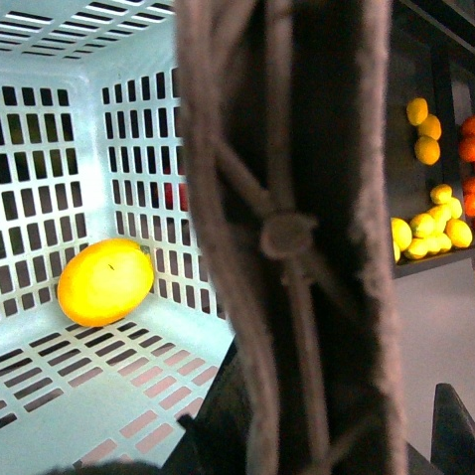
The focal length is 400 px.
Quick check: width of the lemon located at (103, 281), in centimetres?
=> 7.8
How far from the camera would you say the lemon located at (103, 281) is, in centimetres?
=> 30.6
